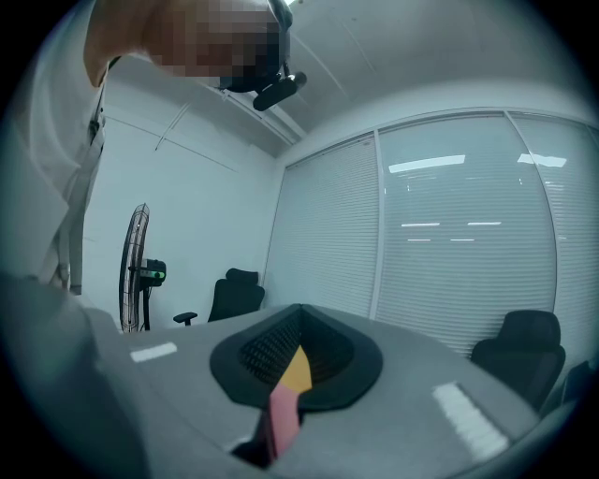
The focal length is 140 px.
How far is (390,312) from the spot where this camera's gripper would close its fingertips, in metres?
0.831

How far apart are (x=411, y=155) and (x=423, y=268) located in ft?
2.376

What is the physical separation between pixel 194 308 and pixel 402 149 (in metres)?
2.288

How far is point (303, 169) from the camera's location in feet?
4.659

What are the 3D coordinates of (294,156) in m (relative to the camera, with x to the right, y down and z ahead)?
(-0.089, -0.989, 1.582)

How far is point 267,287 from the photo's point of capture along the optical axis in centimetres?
139.5

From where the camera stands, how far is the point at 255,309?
1269mm

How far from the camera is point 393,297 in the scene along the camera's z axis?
671mm

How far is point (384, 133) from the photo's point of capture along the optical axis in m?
0.879

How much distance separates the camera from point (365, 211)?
89.3cm

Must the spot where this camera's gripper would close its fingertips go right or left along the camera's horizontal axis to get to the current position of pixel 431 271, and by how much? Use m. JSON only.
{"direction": "right", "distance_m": 0.680}

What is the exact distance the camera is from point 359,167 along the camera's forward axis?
3.221ft

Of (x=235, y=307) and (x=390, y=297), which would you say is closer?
(x=390, y=297)

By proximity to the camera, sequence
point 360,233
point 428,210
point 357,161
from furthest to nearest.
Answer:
1. point 357,161
2. point 360,233
3. point 428,210

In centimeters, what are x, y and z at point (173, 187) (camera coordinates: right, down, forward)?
(-123.7, -48.8, 105.0)

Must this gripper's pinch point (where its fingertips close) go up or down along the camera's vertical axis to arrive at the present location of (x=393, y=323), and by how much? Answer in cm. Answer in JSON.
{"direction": "down", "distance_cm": 41.9}

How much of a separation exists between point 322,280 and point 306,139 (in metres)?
1.573

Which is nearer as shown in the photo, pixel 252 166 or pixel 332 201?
pixel 332 201

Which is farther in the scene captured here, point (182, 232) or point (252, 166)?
point (252, 166)

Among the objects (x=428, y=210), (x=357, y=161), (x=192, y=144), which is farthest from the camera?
(x=192, y=144)

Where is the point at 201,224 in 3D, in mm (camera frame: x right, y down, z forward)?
(-1009, -141, 1255)

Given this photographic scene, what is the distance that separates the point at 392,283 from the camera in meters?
0.695

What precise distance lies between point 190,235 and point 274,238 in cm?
85.9

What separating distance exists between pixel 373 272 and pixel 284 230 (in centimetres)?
91.7

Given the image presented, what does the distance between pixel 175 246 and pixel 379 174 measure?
1822 mm

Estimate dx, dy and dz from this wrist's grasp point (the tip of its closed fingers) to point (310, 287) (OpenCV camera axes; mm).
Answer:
(73, 331, 949)

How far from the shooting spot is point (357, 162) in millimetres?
1008
